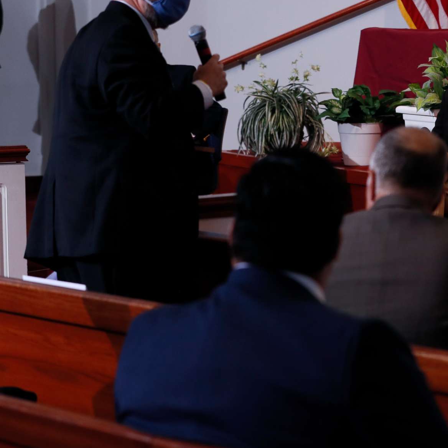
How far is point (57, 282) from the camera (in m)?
5.105
